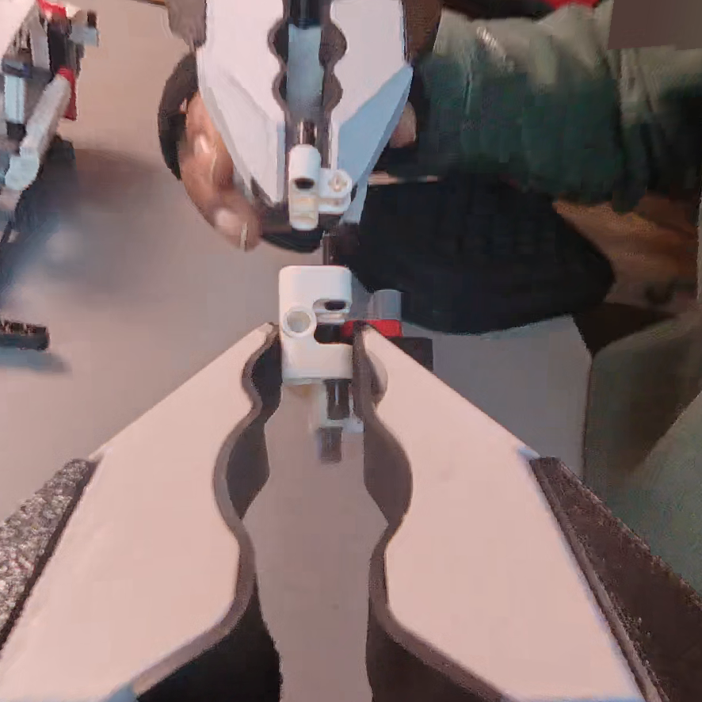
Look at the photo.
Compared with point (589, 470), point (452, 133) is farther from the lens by 0.057 m.
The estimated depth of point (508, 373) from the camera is 0.333 m.
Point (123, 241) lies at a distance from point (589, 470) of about 0.253 m.
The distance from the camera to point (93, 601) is 0.071 m.
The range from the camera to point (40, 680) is 0.062 m.
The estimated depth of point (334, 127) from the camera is 0.175 m.
